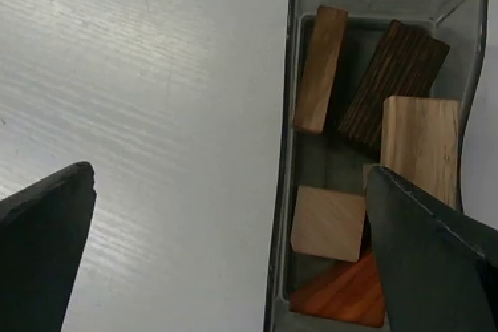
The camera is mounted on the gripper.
Q: Moving sideways at a steady speed, the dark brown block at (409, 55) would exit the picture quickest by heading which way, left or right?
A: Right
Q: Sweeping your gaze from the left side of the picture, which of the small tan cube at (330, 217) or the dark brown block at (409, 55) would you notice later?
A: The dark brown block
Q: Printing this photo line by line beginning at the top, would the dark brown block at (409, 55) start printing earlier than the small tan cube at (330, 217)?
A: Yes
Q: Viewing this photo on a small screen that starts at the top and scrolls down, which of the small tan cube at (330, 217) or the dark brown block at (409, 55) comes into view last?
A: The small tan cube
